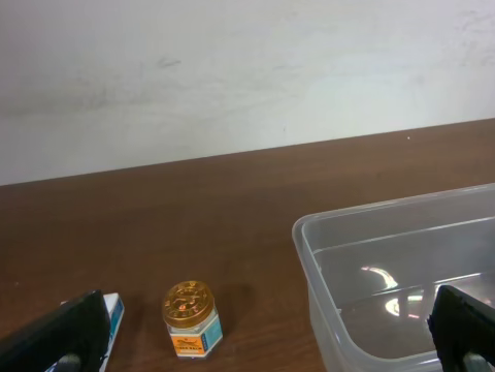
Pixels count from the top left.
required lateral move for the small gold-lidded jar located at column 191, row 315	Left.
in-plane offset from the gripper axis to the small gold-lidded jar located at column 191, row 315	Left 0.060 m, down 0.121 m.
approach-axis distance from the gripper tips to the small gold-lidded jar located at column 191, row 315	0.109 m.
